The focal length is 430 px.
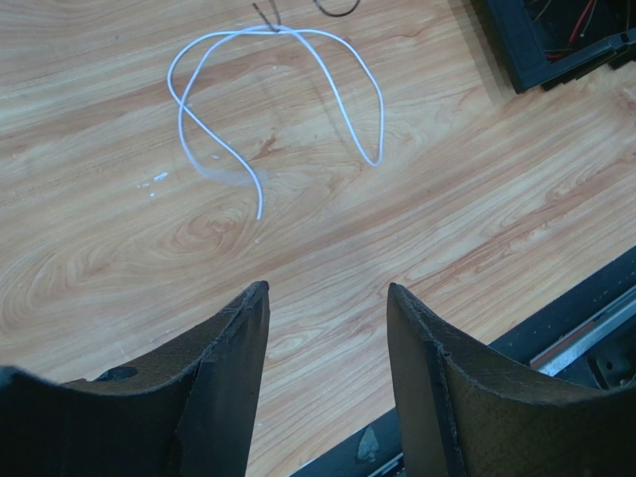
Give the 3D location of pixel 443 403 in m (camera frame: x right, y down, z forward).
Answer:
(0.022, 0.030, 0.076)

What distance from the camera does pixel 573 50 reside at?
38.8 centimetres

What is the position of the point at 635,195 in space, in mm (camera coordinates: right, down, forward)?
(294, -39, 386)

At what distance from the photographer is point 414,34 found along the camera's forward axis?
1.160 ft

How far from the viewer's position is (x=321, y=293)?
11.72 inches

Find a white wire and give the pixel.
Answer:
[317,34]

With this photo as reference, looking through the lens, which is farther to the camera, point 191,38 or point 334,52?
point 334,52

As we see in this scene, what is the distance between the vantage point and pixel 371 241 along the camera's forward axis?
1.028 ft

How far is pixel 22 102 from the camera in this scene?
10.66 inches

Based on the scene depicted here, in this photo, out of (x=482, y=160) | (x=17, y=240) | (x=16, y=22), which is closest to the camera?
(x=17, y=240)

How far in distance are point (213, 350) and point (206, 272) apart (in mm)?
200

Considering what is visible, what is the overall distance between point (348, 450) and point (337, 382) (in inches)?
1.92

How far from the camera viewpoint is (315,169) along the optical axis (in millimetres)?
312

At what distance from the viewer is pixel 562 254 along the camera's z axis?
1.162 ft

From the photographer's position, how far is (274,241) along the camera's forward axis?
0.29 m

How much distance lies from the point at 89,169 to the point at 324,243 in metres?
0.16

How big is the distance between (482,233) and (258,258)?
17.8 centimetres

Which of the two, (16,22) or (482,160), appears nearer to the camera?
(16,22)
